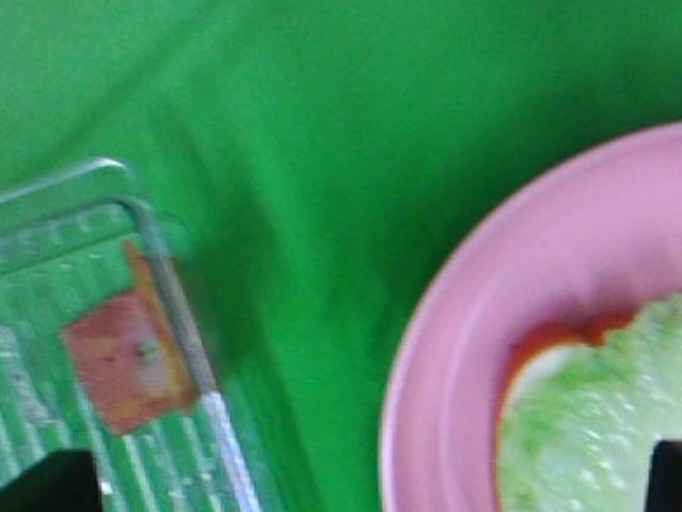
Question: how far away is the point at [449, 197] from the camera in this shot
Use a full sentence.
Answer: From the viewpoint of this photo, the point at [449, 197] is 11.1 in away.

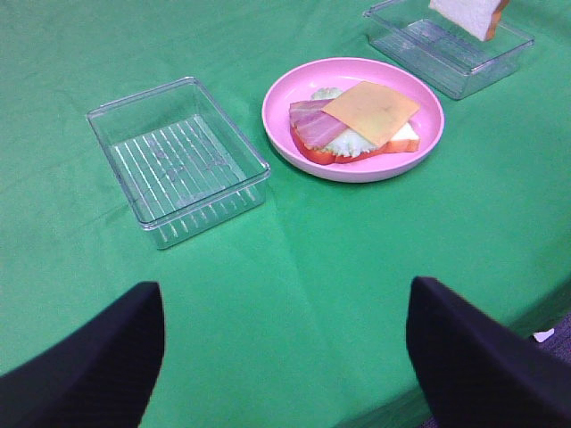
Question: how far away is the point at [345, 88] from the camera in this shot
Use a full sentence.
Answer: From the viewpoint of this photo, the point at [345, 88] is 22.7 in away.

